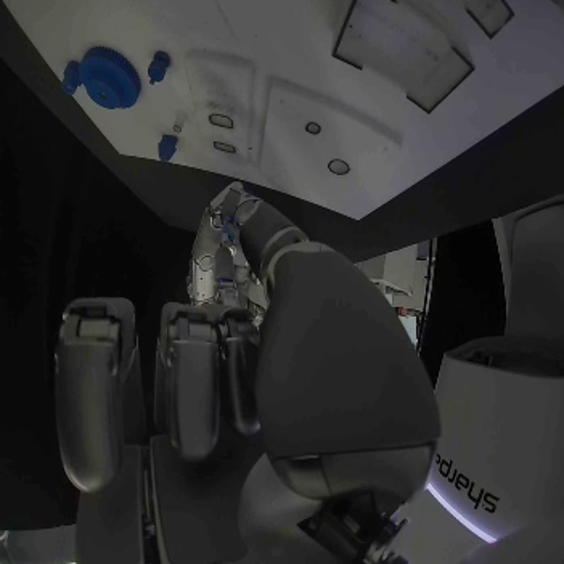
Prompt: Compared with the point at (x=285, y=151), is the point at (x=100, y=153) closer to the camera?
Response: nope

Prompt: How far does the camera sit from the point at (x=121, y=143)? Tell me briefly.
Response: Looks like 23.2cm.

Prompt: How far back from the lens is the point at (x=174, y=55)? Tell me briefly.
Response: Estimated at 11.6cm.

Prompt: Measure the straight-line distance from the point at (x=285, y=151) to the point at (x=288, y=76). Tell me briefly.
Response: Close to 7.7cm.

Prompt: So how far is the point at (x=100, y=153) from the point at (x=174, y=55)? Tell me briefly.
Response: About 28.0cm apart.

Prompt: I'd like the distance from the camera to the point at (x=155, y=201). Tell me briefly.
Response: Maybe 46.5cm.

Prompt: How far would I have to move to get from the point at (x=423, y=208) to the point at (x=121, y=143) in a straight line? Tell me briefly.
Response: Roughly 41.9cm.

